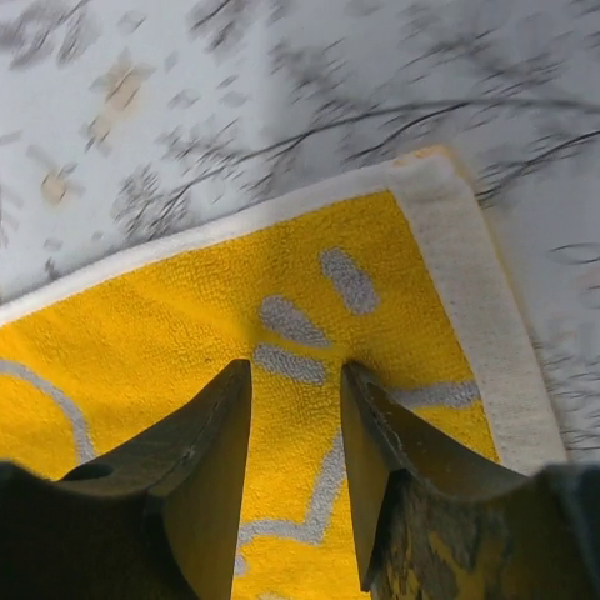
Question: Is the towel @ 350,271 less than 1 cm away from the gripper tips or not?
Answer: no

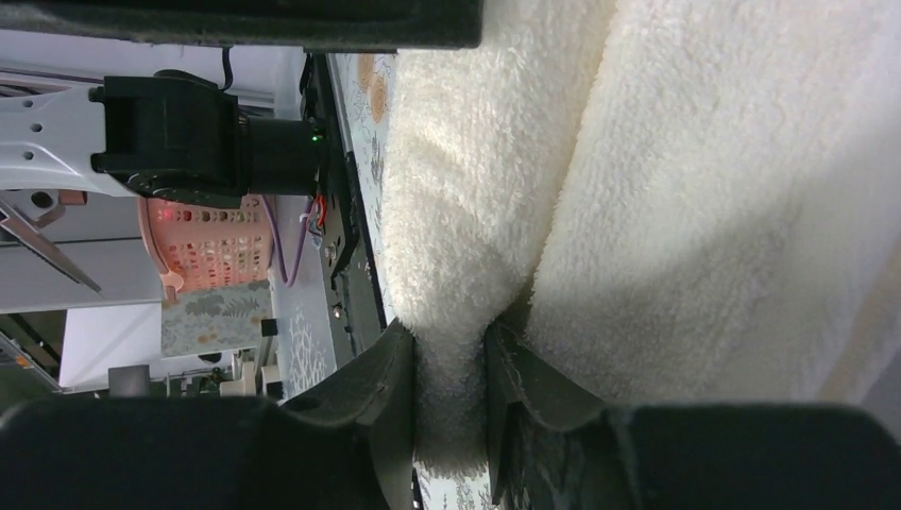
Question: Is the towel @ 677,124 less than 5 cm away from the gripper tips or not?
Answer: no

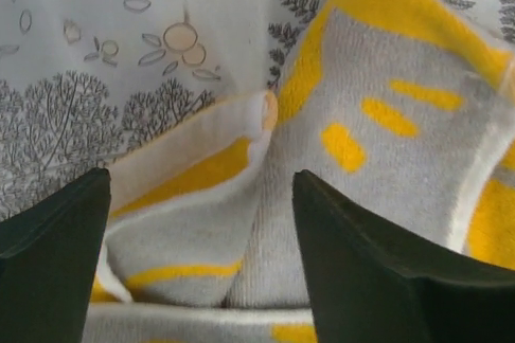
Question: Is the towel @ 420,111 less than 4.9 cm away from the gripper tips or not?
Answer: no

